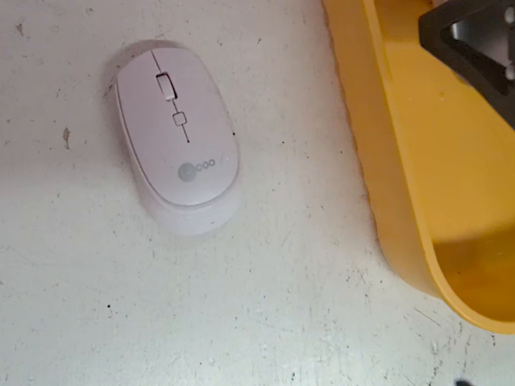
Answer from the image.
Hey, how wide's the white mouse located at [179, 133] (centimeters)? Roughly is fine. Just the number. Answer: 6
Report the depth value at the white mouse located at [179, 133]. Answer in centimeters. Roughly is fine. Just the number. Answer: 26
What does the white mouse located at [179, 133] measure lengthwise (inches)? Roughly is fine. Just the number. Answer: 4
